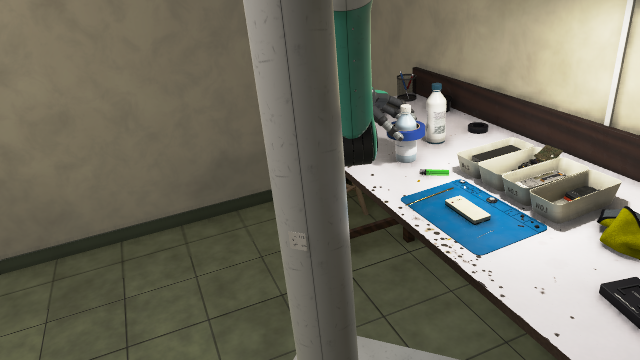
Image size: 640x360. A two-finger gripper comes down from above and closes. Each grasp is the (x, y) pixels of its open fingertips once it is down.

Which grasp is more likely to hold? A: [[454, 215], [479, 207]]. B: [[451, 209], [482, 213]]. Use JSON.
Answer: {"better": "A", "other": "finger_hits_object"}

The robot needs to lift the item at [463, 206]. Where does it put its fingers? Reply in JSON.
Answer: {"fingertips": [[453, 217], [480, 206]]}

